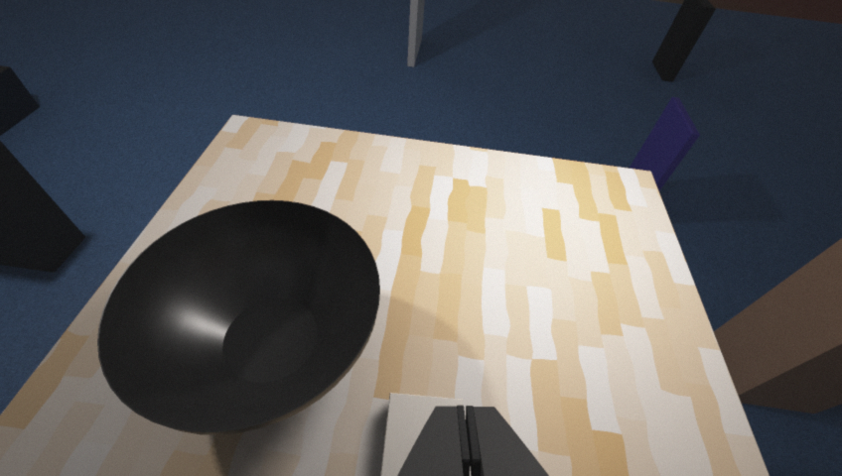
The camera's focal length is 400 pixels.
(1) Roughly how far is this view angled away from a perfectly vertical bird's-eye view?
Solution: Approximately 40 degrees.
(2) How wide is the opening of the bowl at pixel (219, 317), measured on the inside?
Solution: Approximately 0.239 m.
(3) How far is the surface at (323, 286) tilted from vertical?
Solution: Approximately 49 degrees.
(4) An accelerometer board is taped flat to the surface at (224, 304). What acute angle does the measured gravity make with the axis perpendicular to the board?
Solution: Approximately 37 degrees.
